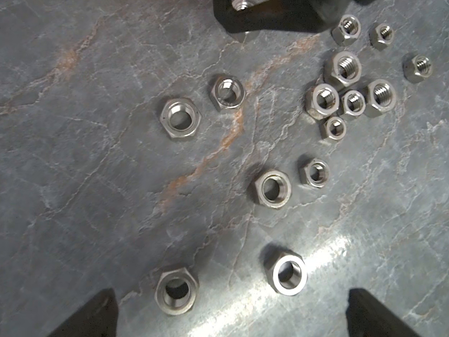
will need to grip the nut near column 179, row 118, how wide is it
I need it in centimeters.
2.5 centimeters
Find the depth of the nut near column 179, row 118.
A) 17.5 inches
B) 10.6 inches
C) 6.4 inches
C) 6.4 inches
